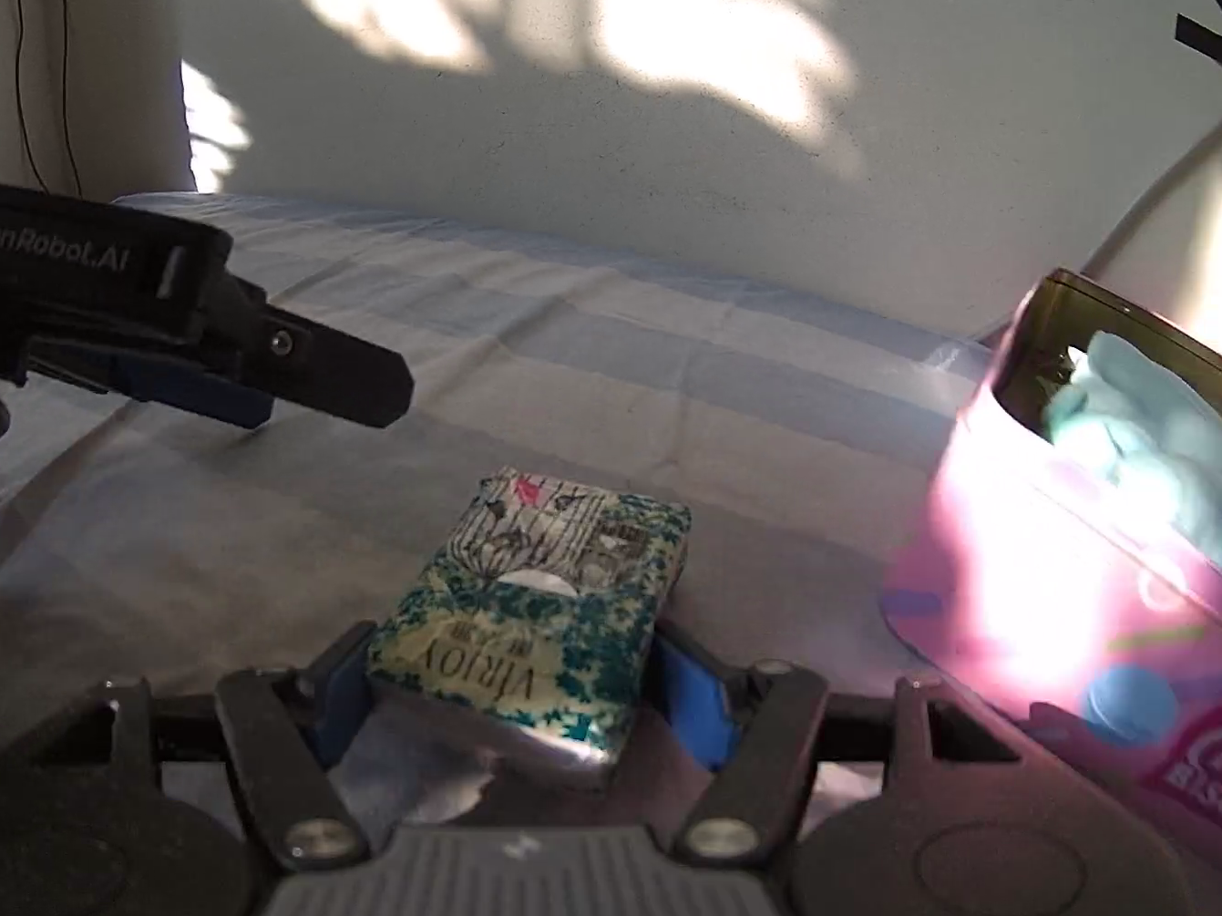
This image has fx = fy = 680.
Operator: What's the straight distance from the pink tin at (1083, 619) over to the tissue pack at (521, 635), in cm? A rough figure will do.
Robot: My estimate is 13 centimetres.
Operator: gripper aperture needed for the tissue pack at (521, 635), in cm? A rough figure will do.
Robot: It measures about 4 centimetres.
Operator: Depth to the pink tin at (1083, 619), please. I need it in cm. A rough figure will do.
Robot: Close to 11 centimetres.
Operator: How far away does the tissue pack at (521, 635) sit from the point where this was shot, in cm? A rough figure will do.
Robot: That's 12 centimetres.
